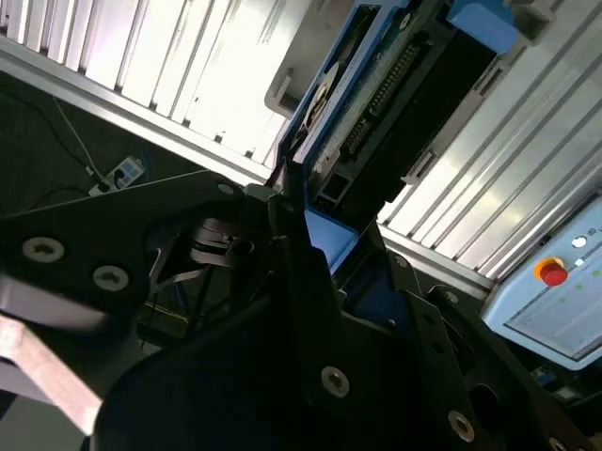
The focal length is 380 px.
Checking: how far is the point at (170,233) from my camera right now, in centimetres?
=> 9.0
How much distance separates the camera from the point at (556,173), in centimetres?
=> 45.3
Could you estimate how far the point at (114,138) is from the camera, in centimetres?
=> 126.3
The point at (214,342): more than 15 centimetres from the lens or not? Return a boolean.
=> False
